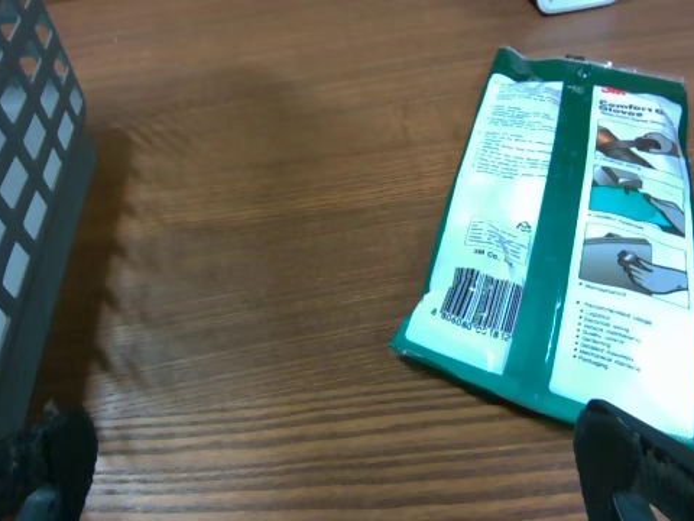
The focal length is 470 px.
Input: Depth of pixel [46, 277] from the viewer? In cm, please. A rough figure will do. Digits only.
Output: 26
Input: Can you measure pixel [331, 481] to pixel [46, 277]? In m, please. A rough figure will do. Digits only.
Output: 0.19
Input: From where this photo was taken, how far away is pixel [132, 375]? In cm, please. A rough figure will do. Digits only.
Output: 24
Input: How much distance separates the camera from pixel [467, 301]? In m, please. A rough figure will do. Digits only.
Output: 0.24
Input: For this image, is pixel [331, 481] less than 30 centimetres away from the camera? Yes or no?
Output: Yes.
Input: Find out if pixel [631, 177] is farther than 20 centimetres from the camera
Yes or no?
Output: Yes.
